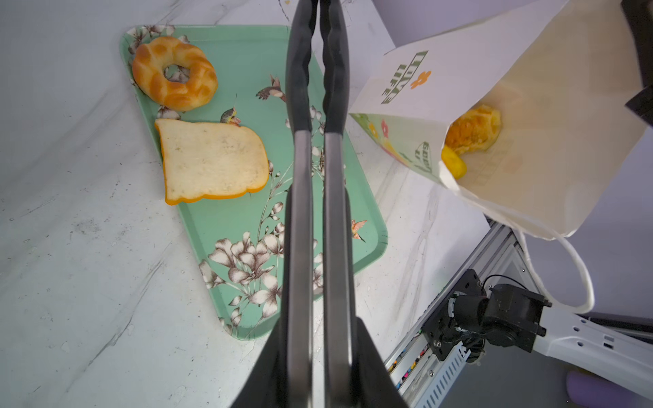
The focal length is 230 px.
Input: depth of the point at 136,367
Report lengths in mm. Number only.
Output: 267
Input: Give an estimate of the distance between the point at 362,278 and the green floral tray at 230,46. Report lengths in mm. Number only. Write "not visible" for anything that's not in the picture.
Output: 447
